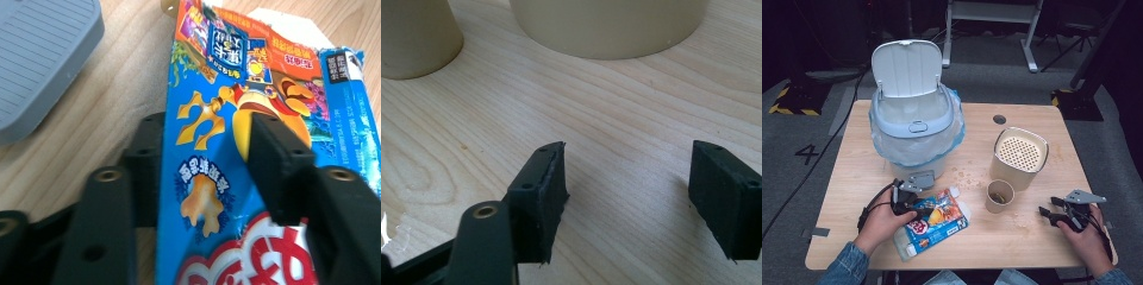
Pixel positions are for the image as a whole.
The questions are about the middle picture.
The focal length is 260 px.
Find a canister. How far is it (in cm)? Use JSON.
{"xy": [611, 26], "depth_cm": 13.3}
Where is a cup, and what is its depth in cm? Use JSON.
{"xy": [403, 36], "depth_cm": 12.4}
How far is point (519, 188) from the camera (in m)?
0.06
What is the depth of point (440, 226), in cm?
10.0
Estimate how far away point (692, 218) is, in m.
0.10
